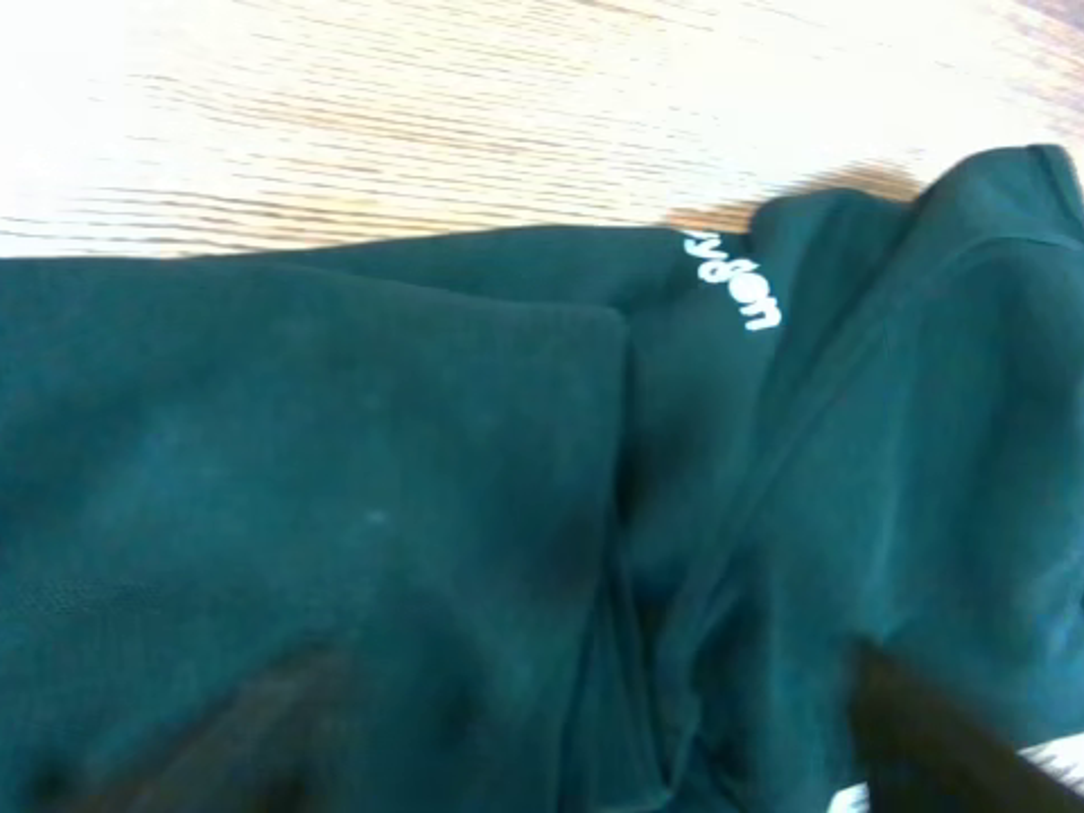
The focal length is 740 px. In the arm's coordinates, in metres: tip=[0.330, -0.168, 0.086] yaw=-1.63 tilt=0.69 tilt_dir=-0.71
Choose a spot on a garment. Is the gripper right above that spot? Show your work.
Garment: pixel (577, 466)
Where the gripper would land: (442, 582)
Error right in the image ≈ 0.031 m
Error up in the image ≈ 0.026 m
Image right, in the arm's axes = (cos(yaw), sin(yaw)) = (cos(-1.63), sin(-1.63)) = (-0.059, -0.998)
Image up, in the arm's axes = (-sin(yaw), cos(yaw)) = (0.998, -0.059)
Move = error right · image right + error up · image up = 0.031 · (-0.059, -0.998) + 0.026 · (0.998, -0.059) = (0.024, -0.032) m
New position = tip + move = (0.330, -0.168) + (0.024, -0.032) = (0.354, -0.200) m
Distance to move = √(0.024² + (-0.032)²) = 0.040 m
Lined up (within 0.02 m)? 0.040 ≥ 0.02, so no
